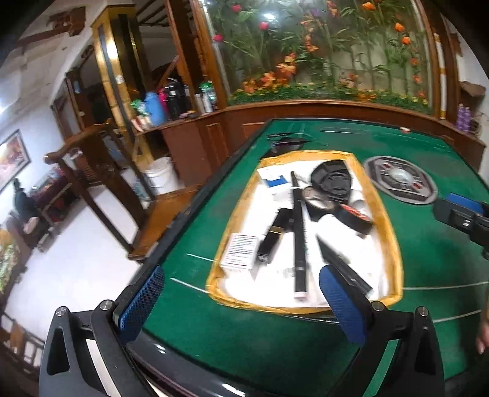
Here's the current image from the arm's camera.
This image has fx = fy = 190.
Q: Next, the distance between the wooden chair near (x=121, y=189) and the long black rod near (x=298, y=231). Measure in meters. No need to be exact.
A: 0.74 m or so.
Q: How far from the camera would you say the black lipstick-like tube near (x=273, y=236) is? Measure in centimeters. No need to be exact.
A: Depth: 20 cm.
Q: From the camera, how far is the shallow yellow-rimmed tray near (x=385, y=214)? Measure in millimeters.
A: I'd say 171 mm.
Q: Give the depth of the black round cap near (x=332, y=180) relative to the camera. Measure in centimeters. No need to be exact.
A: 24 cm, roughly.
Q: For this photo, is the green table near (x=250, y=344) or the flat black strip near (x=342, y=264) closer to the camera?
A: The green table sits closer.
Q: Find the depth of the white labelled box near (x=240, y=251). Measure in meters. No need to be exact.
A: The depth is 0.20 m.
